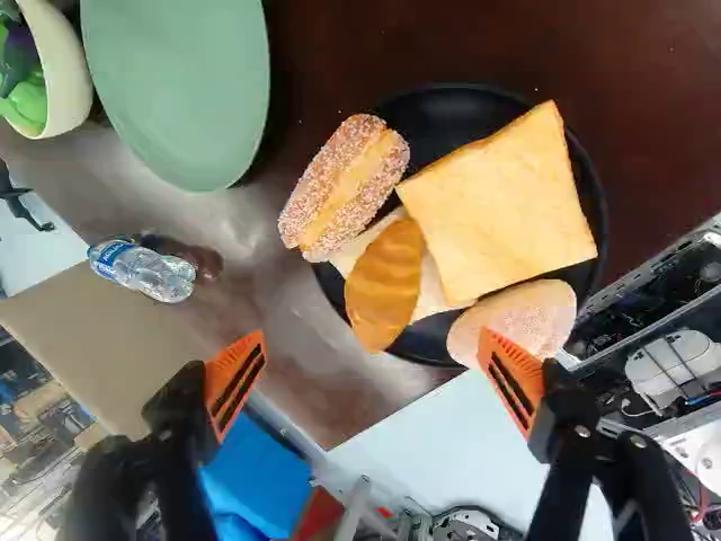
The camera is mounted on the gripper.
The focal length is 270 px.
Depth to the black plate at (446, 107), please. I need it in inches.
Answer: Approx. 7.6in
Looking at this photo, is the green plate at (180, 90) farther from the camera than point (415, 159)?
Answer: Yes
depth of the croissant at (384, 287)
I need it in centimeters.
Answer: Approx. 21.8cm
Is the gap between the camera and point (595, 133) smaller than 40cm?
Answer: Yes
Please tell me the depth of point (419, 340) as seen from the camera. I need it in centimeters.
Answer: Approx. 29.1cm
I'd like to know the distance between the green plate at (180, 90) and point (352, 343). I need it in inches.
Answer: Approx. 13.1in
